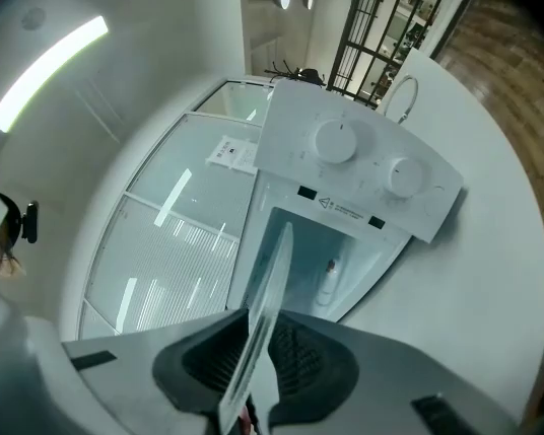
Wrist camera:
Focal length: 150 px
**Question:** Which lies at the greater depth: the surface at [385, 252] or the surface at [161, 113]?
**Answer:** the surface at [161, 113]

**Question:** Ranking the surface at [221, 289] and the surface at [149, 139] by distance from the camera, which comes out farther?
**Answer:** the surface at [149, 139]

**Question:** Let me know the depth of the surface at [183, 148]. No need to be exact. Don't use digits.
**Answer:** four feet

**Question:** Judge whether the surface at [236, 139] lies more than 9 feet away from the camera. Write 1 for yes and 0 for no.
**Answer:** 0

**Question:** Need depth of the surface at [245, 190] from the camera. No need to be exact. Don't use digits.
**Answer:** four feet

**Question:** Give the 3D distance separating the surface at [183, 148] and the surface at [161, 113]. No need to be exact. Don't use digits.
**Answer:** three feet

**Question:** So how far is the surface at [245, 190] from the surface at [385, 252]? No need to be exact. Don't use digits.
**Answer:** three feet

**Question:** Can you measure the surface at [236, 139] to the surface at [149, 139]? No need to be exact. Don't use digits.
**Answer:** three feet

